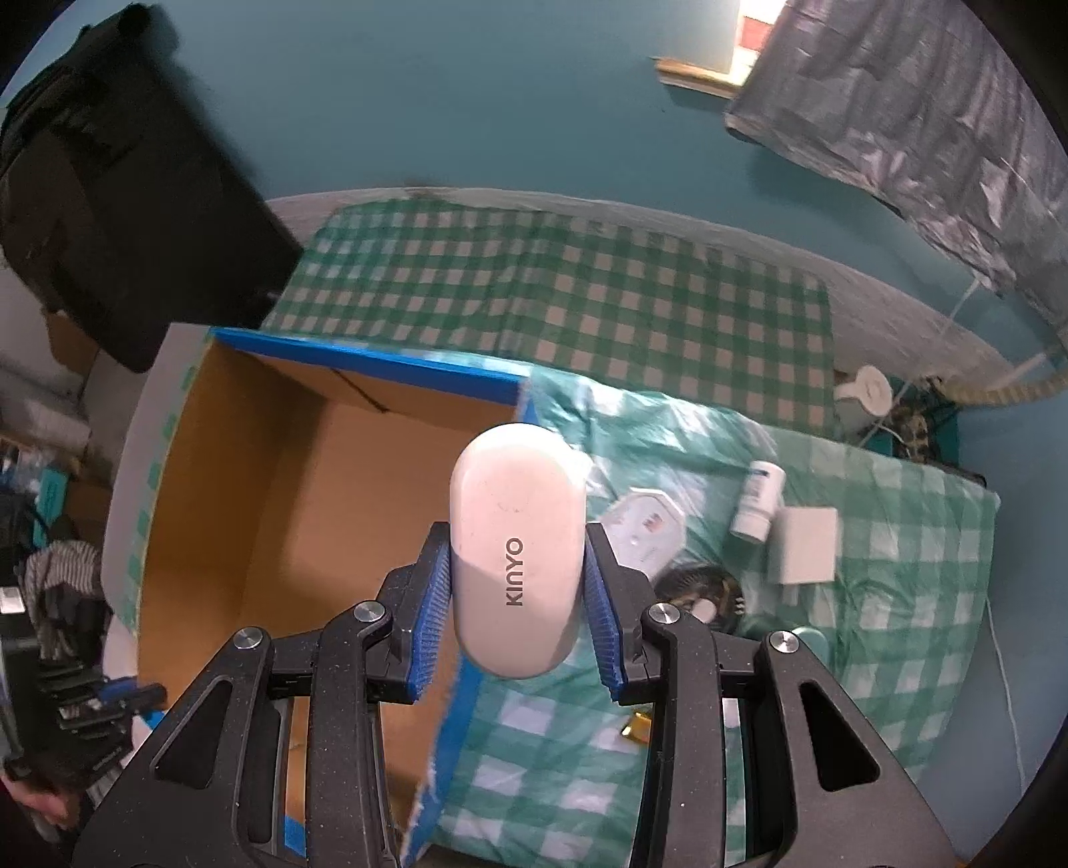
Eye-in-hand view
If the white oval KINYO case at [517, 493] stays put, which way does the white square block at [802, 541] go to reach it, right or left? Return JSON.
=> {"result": "left"}
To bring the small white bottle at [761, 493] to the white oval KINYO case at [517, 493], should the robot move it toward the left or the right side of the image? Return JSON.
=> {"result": "left"}
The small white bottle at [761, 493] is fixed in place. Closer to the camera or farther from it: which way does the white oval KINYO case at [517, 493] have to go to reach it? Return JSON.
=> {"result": "farther"}
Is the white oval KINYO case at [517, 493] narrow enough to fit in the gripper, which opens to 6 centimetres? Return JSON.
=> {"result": true}
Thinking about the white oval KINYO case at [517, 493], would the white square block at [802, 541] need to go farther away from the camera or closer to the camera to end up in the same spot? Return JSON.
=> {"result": "closer"}
